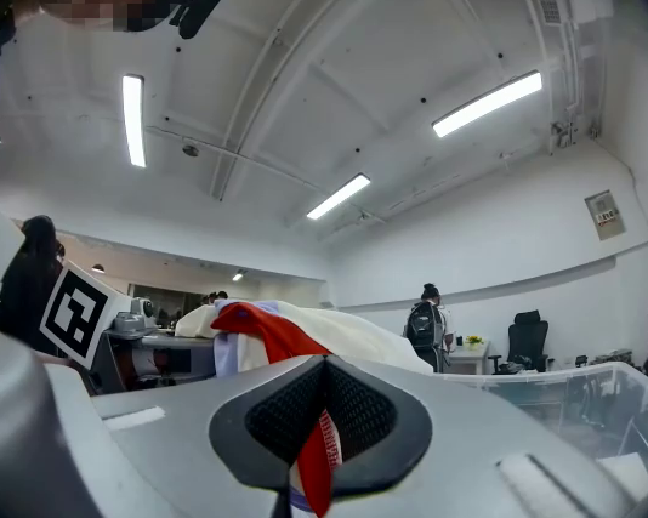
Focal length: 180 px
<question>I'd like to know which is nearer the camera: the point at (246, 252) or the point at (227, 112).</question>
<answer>The point at (227, 112).</answer>
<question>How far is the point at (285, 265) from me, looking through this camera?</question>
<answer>About 12.6 ft.</answer>
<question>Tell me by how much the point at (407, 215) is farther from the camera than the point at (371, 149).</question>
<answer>About 2.9 ft.</answer>
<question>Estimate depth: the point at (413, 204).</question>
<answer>About 9.8 ft.</answer>
